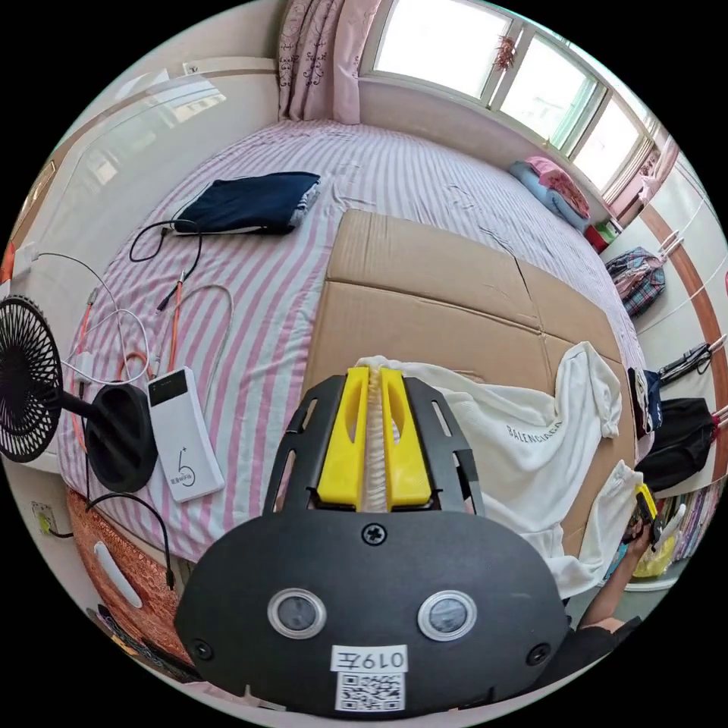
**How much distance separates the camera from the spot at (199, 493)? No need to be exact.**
21 cm

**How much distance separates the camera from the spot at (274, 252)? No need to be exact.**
38 cm

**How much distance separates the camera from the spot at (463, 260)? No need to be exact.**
46 cm

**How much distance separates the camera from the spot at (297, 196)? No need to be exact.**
39 cm

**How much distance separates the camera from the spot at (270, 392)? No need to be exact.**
29 cm

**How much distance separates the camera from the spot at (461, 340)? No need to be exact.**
37 cm

